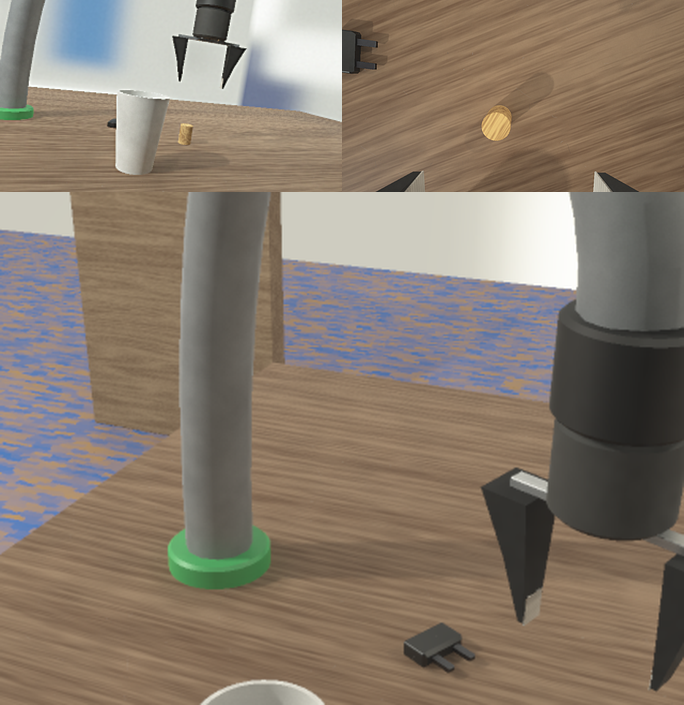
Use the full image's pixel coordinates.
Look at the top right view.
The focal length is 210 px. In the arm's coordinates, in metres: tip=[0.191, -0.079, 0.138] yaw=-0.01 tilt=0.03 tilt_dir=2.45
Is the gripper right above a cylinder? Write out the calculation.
Cylinder: at (497, 123)
Spot straight below the gripper: (513, 122)
Offset right in the image ≈ -0.013 m
Offset up in the image ≈ 0.009 m
Image right, in the arm's axes = (cos(yaw), sin(yaw)) = (cos(-0.01), sin(-0.01)) = (1.000, -0.010)
Image up, in the arm's axes = (-sin(yaw), cos(yaw)) = (0.010, 1.000)
Move = offset right × image right + offset up × image up = -0.013 × (1.000, -0.010) + 0.009 × (0.010, 1.000) = (-0.013, 0.009) m
New position = tip + move = (0.191, -0.079) + (-0.013, 0.009) = (0.178, -0.070) m
Length of the move = √((-0.013)² + 0.009²) = 0.016 m
Lined up (within 0.02 m)? 0.016 < 0.02, so yes
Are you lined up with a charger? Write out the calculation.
Charger: at (354, 52)
Spot straight below the gripper: (513, 122)
Offset right in the image ≈ -0.156 m
Offset up in the image ≈ 0.070 m
Image right, in the arm's axes = (cos(yaw), sin(yaw)) = (cos(-0.01), sin(-0.01)) = (1.000, -0.010)
Image up, in the arm's axes = (-sin(yaw), cos(yaw)) = (0.010, 1.000)
Move = offset right × image right + offset up × image up = -0.156 × (1.000, -0.010) + 0.070 × (0.010, 1.000) = (-0.155, 0.072) m
New position = tip + move = (0.191, -0.079) + (-0.155, 0.072) = (0.036, -0.007) m
Length of the move = √((-0.155)² + 0.072²) = 0.171 m
Lined up (within 0.02 m)? 0.171 ≥ 0.02, so no
